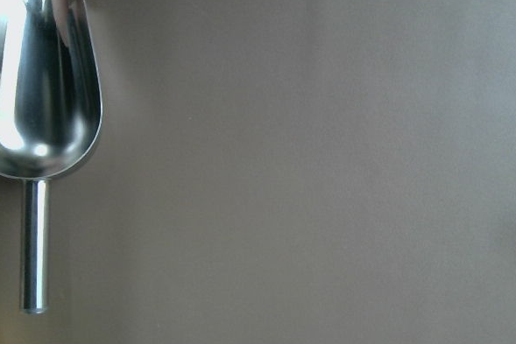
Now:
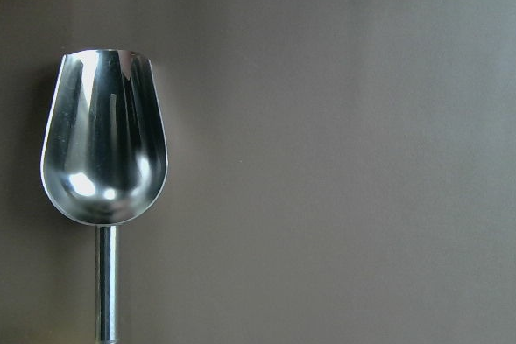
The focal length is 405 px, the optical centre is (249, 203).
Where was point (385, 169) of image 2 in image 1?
[347, 129]
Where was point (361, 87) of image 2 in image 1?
[319, 40]
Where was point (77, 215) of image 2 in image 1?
[0, 168]
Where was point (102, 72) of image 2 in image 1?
[33, 18]
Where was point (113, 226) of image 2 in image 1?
[41, 180]
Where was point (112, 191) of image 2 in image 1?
[44, 147]
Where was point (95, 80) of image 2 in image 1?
[26, 25]
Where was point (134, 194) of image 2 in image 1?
[68, 151]
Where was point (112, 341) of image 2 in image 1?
[39, 310]
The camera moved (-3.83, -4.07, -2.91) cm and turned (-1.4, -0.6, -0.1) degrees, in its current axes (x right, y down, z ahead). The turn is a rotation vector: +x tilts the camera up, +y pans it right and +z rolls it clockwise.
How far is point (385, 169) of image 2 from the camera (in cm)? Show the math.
Match in image 1: (347, 129)
Lens distortion: small
Corrected for the turn = (347, 129) rotated by (1.4, 0.6, 0.1) degrees = (352, 119)
Disparity in y = 119 - 169 = -50 px
Pixels from centre = 119 - 203 = -84 px
Depth = (focal length * move down - pixels from centre * move ahead) / disparity = (405 * (-4.07) - (-84) * (-2.91)) / (-50) = (-1648.35 - 244.44) / (-50) = -1892.79 / (-50) = 37.9 cm
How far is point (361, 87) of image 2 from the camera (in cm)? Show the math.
Match in image 1: (319, 40)
Lens distortion: small
Corrected for the turn = (319, 40) rotated by (1.4, 0.6, 0.1) degrees = (324, 28)
Disparity in y = 28 - 87 = -59 px
Pixels from centre = 28 - 203 = -175 px
Depth = (focal length * move down - pixels from centre * move ahead) / disparity = (405 * (-4.07) - (-175) * (-2.91)) / (-59) = (-1648.35 - 509.25) / (-59) = -2157.6 / (-59) = 36.6 cm
